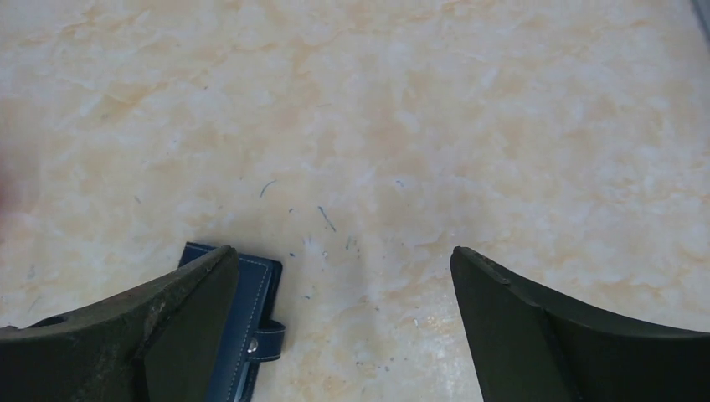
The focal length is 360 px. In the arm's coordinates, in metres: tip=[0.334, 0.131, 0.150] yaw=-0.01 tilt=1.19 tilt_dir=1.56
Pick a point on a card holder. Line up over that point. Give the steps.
Card holder: pixel (252, 335)
Spot straight below the gripper: (347, 285)
Error right in the picture ~ -0.062 m
Error up in the picture ~ -0.036 m
Picture right, in the arm's axes = (cos(yaw), sin(yaw)) = (cos(-0.01), sin(-0.01)) = (1.000, -0.010)
Picture up, in the arm's axes = (-sin(yaw), cos(yaw)) = (0.010, 1.000)
Move = error right * picture right + error up * picture up = -0.062 * (1.000, -0.010) + (-0.036) * (0.010, 1.000) = (-0.062, -0.035) m
Goal = tip + move = (0.334, 0.131) + (-0.062, -0.035) = (0.272, 0.096) m
Distance to move = sqrt((-0.062)**2 + (-0.035)**2) = 0.071 m
Lined up already (within 0.02 m)? 0.071 >= 0.02, so no
